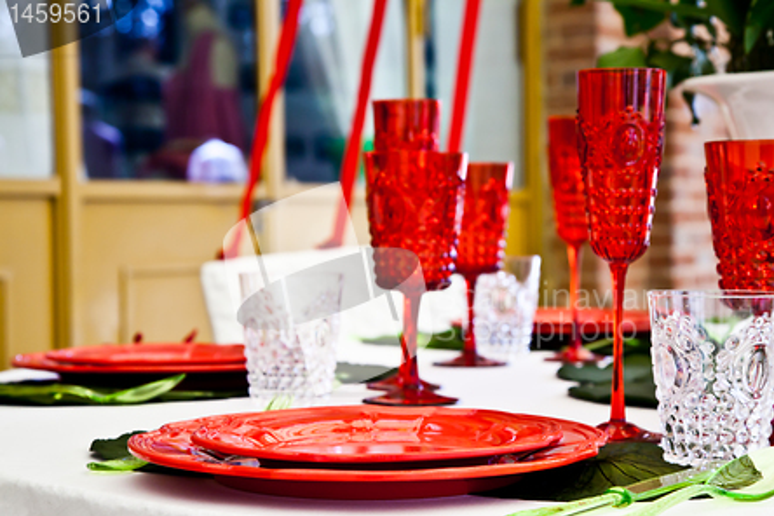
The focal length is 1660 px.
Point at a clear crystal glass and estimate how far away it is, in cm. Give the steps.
Position in the image: (715, 372)
Edge pixels: (708, 464), (720, 291)
Apparent size = sqrt((720 - 708)^2 + (464 - 291)^2) = 173 px
True size: about 10.7 cm
Depth = focal length * true size / apparent size = 1660 * 10.7 / 173 = 102.7 cm
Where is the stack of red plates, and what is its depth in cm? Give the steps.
Position in the image: (370, 450)
Edge pixels: (133, 450), (604, 440)
Apparent size = sqrt((604 - 133)^2 + (450 - 440)^2) = 471 px
True size: about 27.8 cm
Depth = focal length * true size / apparent size = 1660 * 27.8 / 471 = 98.0 cm
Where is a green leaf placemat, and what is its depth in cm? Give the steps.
Position in the image: (527, 488)
Edge pixels: (93, 462), (678, 468)
Apparent size = sqrt((678 - 93)^2 + (468 - 462)^2) = 585 px
True size: about 35.3 cm
Depth = focal length * true size / apparent size = 1660 * 35.3 / 585 = 100.2 cm
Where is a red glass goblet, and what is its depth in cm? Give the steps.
Position in the image: (621, 187)
Edge pixels: (621, 68), (621, 438)
Apparent size = 438 - 68 = 370 px
True size: about 25.6 cm
Depth = focal length * true size / apparent size = 1660 * 25.6 / 370 = 114.9 cm
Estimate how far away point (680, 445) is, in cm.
103.7
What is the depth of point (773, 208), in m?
1.135
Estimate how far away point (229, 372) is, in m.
1.429
